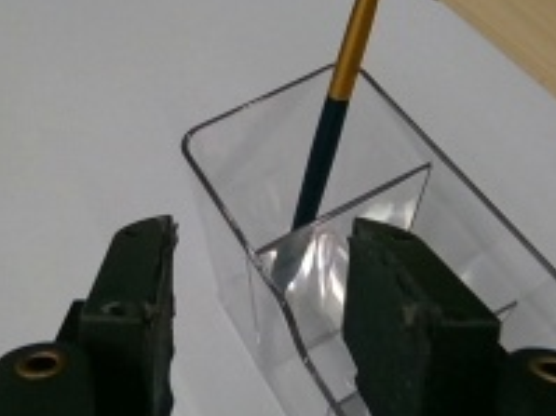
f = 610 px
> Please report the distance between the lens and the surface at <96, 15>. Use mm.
The surface at <96, 15> sits 364 millimetres from the camera.
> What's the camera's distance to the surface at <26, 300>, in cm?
The surface at <26, 300> is at a depth of 26.3 centimetres.
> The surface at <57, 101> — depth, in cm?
In this image, the depth of the surface at <57, 101> is roughly 32.7 centimetres.
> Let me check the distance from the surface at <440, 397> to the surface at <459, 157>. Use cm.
The real-world distance between the surface at <440, 397> and the surface at <459, 157> is approximately 24.0 centimetres.
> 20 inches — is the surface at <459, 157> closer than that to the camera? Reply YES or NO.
YES.
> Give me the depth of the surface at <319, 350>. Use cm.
The range from the camera to the surface at <319, 350> is 24.6 centimetres.
